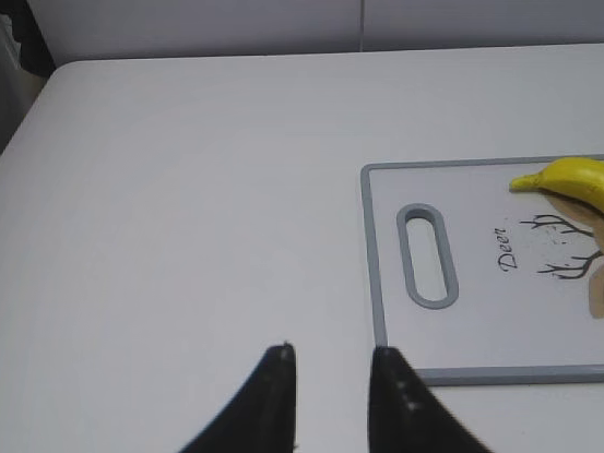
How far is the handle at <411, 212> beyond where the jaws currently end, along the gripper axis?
0.352 m.
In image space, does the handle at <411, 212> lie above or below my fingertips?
In the image, the handle at <411, 212> is above the fingertips.
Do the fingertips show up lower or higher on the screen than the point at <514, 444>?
In the photo, the fingertips appear higher than the point at <514, 444>.
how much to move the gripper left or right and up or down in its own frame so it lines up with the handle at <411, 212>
Shift 0.074 m right and 0.065 m down.
